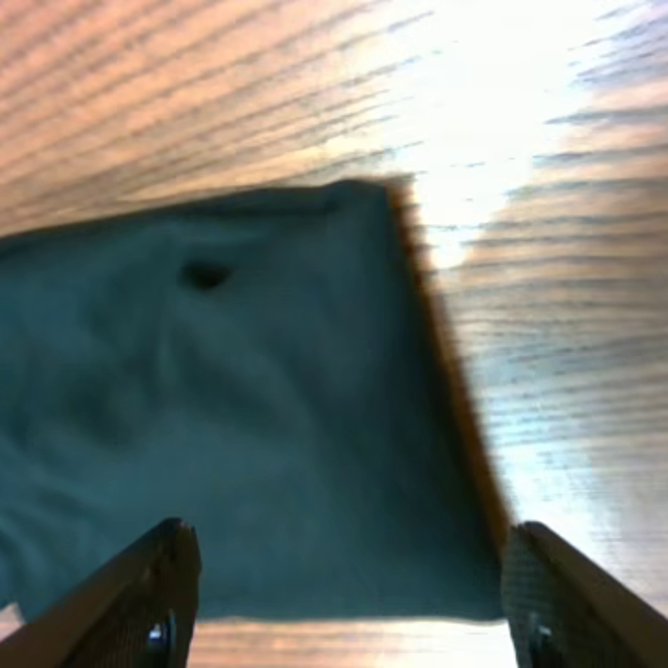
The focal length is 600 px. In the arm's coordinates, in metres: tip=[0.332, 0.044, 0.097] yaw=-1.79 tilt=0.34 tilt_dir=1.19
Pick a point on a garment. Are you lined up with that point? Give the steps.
Garment: pixel (47, 388)
Going straight down, the gripper lands at: (461, 325)
Error right in the image ~ -0.143 m
Error up in the image ~ -0.032 m
Image right, in the arm's axes = (cos(yaw), sin(yaw)) = (cos(-1.79), sin(-1.79)) = (-0.217, -0.976)
Image up, in the arm's axes = (-sin(yaw), cos(yaw)) = (0.976, -0.217)
Move = error right * image right + error up * image up = -0.143 * (-0.217, -0.976) + (-0.032) * (0.976, -0.217) = (0.000, 0.147) m
Goal = tip + move = (0.332, 0.044) + (0.000, 0.147) = (0.332, 0.191) m
Distance to move = sqrt(0.000**2 + 0.147**2) = 0.147 m
Lined up (within 0.02 m)? 0.147 >= 0.02, so no
